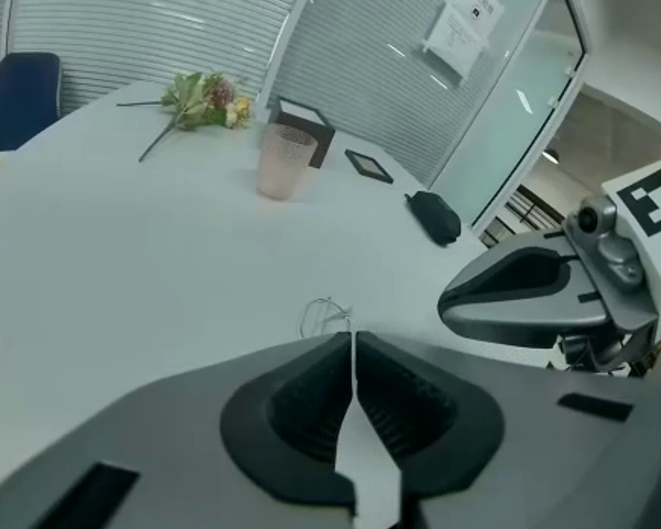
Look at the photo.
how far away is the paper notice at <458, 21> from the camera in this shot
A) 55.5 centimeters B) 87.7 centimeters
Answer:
A
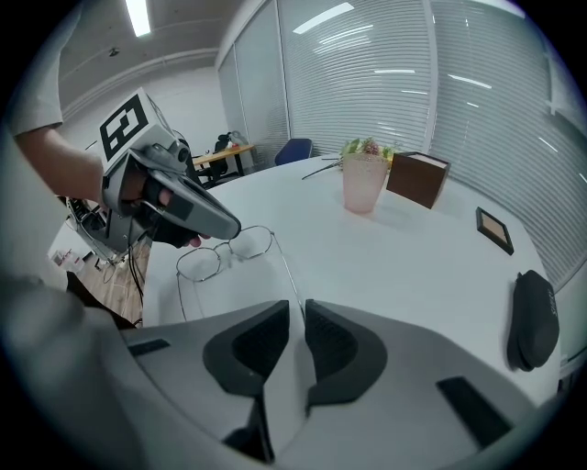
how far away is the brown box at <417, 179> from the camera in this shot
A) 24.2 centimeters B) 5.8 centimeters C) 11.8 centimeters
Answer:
A
